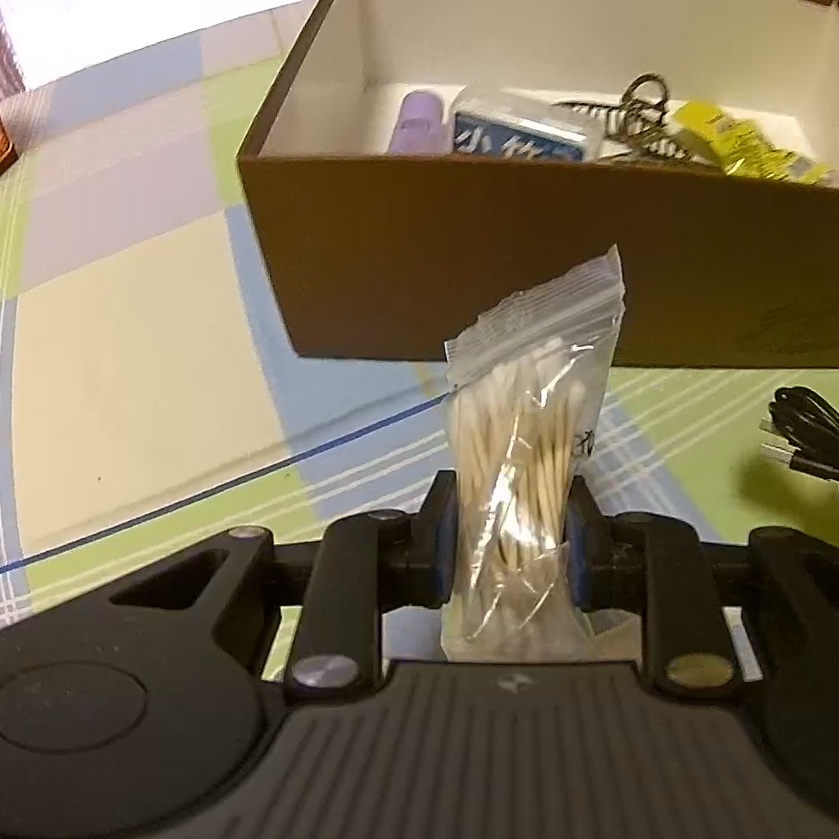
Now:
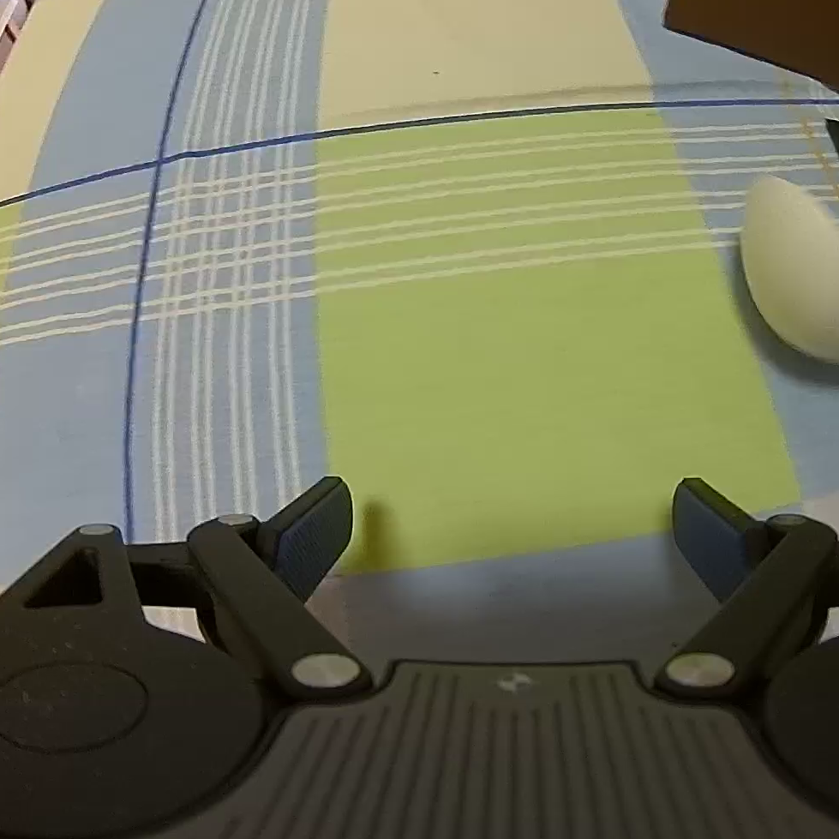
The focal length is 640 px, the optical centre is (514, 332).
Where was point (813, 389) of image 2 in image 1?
hidden
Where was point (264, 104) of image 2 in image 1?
out of view
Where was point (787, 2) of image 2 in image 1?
[397, 308]
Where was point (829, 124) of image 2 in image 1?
hidden
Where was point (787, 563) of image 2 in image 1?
on the gripper
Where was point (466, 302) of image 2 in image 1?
hidden
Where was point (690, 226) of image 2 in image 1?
hidden
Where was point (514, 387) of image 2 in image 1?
hidden
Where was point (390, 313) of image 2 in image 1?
hidden
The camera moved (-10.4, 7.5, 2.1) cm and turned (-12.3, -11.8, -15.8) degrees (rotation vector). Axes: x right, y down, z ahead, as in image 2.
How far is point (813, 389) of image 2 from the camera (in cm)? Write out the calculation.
Same point in image 1: hidden, so can't triangulate
Depth by eye ~ 20.4 cm
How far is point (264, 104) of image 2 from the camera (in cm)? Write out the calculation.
Same point in image 1: out of view, so can't triangulate
Depth by eye ~ 24.7 cm
